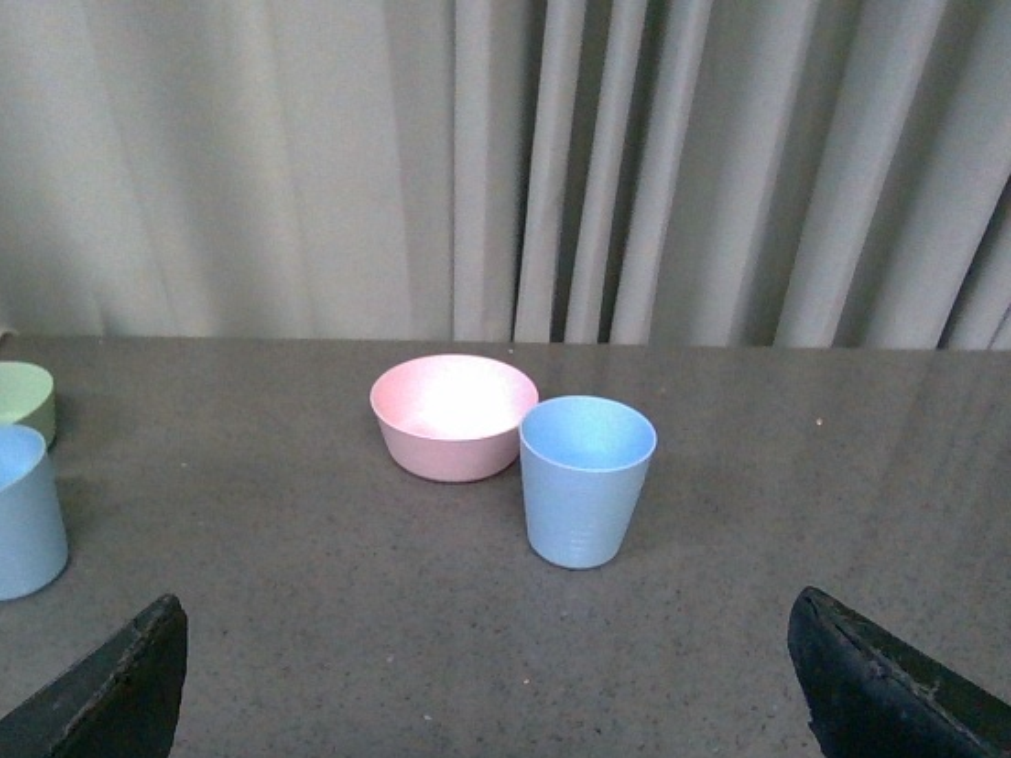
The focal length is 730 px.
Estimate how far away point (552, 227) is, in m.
0.629
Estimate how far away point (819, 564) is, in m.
0.440
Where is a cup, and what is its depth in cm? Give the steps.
Location: (590, 447)
Opposite edges: (588, 396), (588, 566)
Size in the image = 566 - 396 = 170 px
Actual size ≈ 10.3 cm
Distance = focal length * actual size / size in the image = 730 * 10.3 / 170 = 44.2 cm
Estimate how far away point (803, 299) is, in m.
0.677
